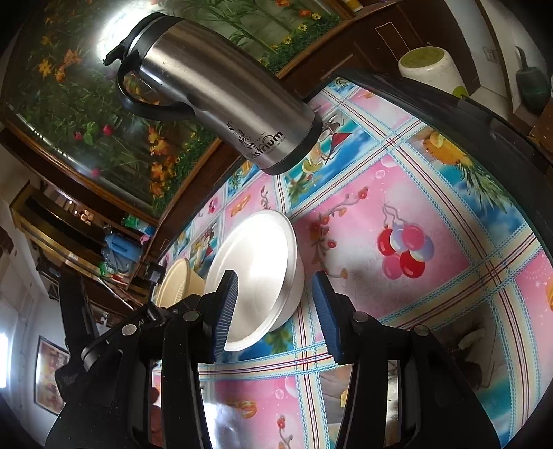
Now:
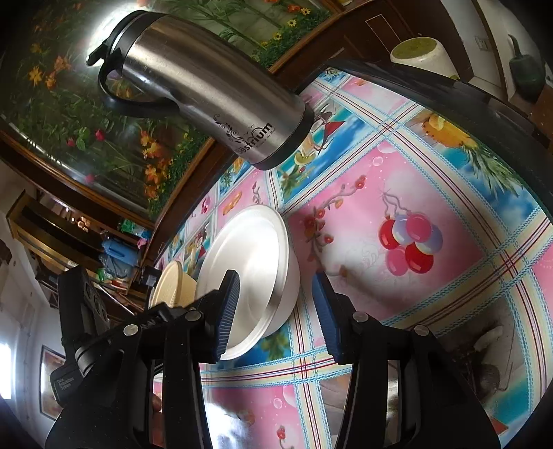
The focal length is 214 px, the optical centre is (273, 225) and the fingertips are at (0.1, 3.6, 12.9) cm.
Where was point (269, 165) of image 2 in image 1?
[277, 171]
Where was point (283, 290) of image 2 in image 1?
[290, 288]
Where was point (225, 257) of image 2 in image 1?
[233, 258]
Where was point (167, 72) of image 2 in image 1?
[184, 77]
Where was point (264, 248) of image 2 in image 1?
[273, 250]
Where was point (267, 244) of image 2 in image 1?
[275, 247]
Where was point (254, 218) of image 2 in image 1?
[264, 222]
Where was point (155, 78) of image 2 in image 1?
[172, 82]
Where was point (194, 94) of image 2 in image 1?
[209, 100]
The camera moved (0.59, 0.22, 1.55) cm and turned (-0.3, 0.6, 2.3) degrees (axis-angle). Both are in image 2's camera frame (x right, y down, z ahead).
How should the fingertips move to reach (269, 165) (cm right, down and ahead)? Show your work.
Same point in image 1: (277, 171)
Lens distortion: small
With the camera's turn undone = (277, 171) rotated by (0.3, -0.6, -2.3) degrees = (273, 170)
Disparity in y = 170 − 165 = 5 px, too small to triangulate
Depth by eye ≈ 28.3 cm
Right of the camera ≈ -0.6 cm
Down from the camera ≈ -8.2 cm
From the fingertips = (right, down, depth) − fingertips = (-0.6, -8.2, 28.3) − (0.1, 3.6, 12.9) = (-0.7, -11.8, 15.4) cm
Between the fingers? no
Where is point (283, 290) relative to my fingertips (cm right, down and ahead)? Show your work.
Same point in image 1: (290, 288)
Lens distortion: small
With the camera's turn undone = (290, 288) rotated by (0.3, -0.6, -2.3) degrees = (290, 286)
Disparity in x = 290 − 283 = 7 px, too small to triangulate
Depth by eye ≈ 12.1 cm
Right of the camera = (x − centre x) × depth ÷ focal length = (283 − 273) × 12.1 ÷ 214 = 0.6 cm
Down from the camera = (y − centre y) × depth ÷ focal length = (290 − 225) × 12.1 ÷ 214 = 3.7 cm
From the fingertips = (right, down, depth) − fingertips = (0.6, 3.7, 12.1) − (0.1, 3.6, 12.9) = (0.5, 0.1, -0.8) cm
Between the fingers? yes
